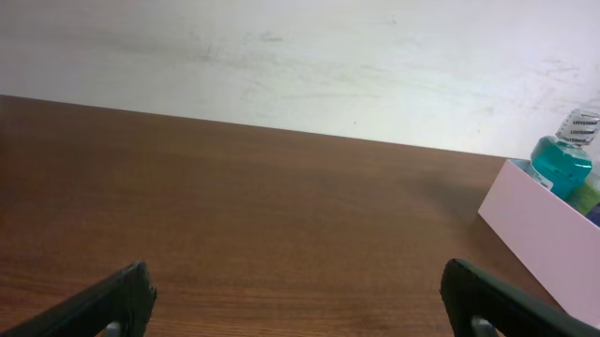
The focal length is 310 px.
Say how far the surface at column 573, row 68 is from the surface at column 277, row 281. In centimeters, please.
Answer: Around 67 centimeters
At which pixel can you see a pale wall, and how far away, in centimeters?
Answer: column 281, row 57, 56 centimeters
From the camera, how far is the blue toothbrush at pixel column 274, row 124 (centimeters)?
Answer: Not in frame
